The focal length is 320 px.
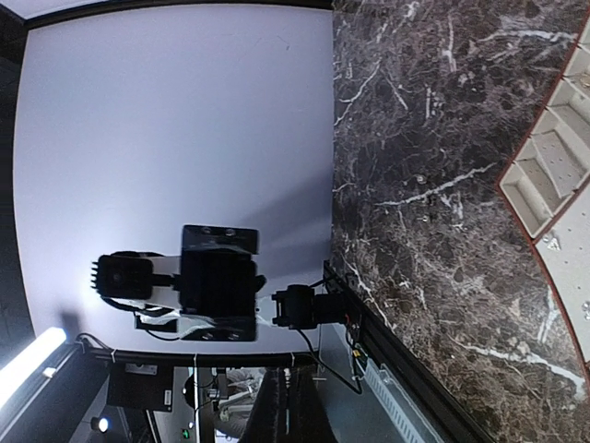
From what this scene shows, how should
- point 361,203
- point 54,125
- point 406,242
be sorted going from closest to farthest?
point 406,242, point 361,203, point 54,125

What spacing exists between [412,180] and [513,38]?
0.226 meters

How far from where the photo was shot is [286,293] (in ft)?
1.991

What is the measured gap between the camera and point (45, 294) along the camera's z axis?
2.449 feet

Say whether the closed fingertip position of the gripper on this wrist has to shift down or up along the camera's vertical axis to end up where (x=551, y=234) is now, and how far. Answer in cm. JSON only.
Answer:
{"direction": "up", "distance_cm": 4.4}

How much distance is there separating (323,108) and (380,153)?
356mm

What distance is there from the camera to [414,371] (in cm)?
35.8

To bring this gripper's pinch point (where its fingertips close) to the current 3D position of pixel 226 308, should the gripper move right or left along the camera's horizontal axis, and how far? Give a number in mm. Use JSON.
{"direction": "left", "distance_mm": 53}

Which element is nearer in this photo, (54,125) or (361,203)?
(361,203)

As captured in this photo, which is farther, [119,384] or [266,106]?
[119,384]

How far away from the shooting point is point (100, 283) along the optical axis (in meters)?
0.227

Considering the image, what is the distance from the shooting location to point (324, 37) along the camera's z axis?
760 mm

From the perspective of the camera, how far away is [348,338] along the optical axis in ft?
2.001

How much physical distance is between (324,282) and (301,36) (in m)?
0.663

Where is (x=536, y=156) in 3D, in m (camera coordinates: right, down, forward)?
(0.171, -0.045, 0.167)

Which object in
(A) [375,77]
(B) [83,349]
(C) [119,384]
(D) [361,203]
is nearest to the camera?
(A) [375,77]

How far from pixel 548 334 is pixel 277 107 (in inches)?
29.23

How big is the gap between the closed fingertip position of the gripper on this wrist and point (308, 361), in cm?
85.3

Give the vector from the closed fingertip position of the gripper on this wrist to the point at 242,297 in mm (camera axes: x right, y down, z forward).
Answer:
(-38, 14, 176)

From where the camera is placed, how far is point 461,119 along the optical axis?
277 mm

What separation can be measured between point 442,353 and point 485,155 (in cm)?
21.5

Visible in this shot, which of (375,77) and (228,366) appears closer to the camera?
(375,77)

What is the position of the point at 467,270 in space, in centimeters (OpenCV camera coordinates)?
(17.9, 4.8, 27.4)

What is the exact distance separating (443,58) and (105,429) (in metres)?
4.250

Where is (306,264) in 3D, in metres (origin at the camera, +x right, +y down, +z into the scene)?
(0.053, 0.111, 0.827)

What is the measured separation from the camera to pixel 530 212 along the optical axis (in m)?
0.175

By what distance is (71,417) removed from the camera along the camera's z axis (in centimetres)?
242.6
